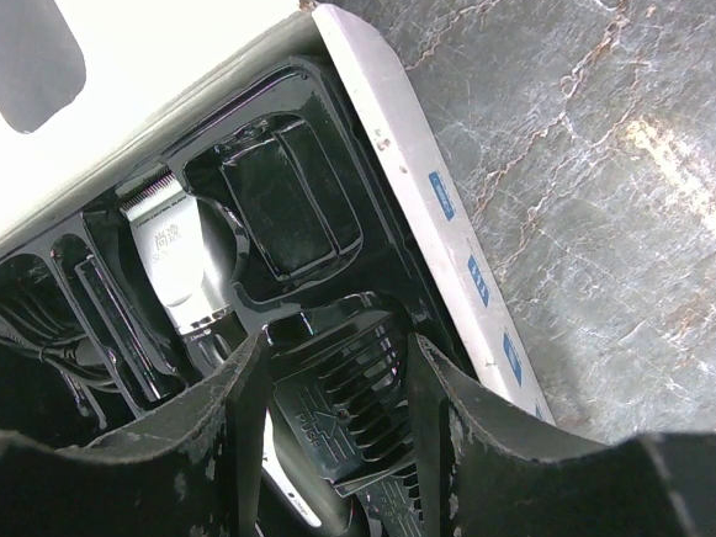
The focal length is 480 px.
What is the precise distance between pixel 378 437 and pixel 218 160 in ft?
0.358

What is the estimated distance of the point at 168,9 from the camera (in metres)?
0.135

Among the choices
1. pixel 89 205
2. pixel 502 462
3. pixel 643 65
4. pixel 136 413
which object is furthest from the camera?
pixel 136 413

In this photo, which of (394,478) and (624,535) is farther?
(394,478)

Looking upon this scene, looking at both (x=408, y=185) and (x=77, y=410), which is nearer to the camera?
(x=408, y=185)

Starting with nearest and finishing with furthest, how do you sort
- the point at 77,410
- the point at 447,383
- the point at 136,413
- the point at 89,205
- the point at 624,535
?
1. the point at 624,535
2. the point at 447,383
3. the point at 89,205
4. the point at 136,413
5. the point at 77,410

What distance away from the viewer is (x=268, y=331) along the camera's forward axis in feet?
0.556

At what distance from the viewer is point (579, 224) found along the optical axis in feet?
0.568

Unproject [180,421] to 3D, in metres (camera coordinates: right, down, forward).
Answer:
(-0.031, 0.027, 0.082)

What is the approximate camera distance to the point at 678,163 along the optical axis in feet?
0.519

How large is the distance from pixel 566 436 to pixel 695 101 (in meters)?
0.132

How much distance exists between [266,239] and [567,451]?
0.438 ft

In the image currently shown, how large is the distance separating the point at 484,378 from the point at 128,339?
0.145m

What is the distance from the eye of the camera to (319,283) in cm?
15.6

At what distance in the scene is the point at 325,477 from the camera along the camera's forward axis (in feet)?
0.527

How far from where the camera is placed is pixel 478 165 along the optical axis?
0.179 m

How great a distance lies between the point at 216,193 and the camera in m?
0.173

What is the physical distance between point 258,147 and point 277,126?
1.3 cm

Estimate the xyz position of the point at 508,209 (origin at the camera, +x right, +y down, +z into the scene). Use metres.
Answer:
(0.056, -0.022, 0.180)

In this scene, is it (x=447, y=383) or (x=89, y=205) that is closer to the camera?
(x=447, y=383)

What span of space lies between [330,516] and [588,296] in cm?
13.5

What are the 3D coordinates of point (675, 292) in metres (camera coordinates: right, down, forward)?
(0.111, 0.008, 0.169)

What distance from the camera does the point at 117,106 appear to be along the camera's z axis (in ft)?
0.494
